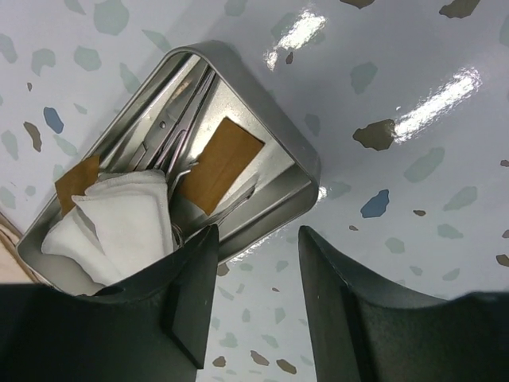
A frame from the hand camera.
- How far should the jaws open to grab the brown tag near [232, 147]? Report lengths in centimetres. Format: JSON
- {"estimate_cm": 2.3}
